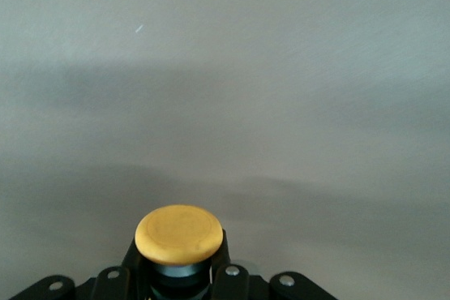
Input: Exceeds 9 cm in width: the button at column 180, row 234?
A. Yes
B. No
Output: B
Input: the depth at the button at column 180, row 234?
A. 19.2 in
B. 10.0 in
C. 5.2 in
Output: C
